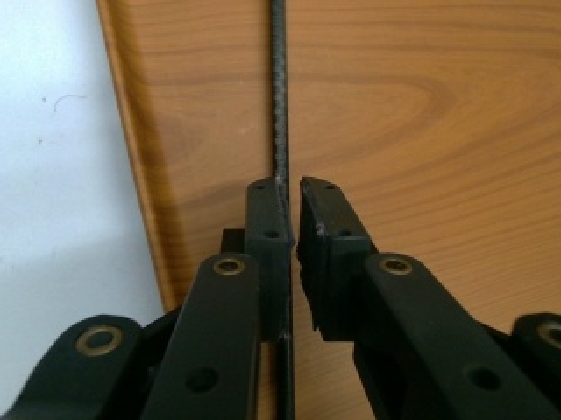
Question: How far does the camera sit from point (167, 319) (cm)? Just the number.
Answer: 6.9

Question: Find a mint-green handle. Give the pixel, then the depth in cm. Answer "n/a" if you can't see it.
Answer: n/a

Question: how far away is the stick at (281, 105) from the camera in this shot
Answer in cm. Just the number. Answer "n/a" if you can't see it.
Answer: 12.1

Question: camera to point (204, 224) distance pls
Answer in cm. Just the number.
Answer: 10.8

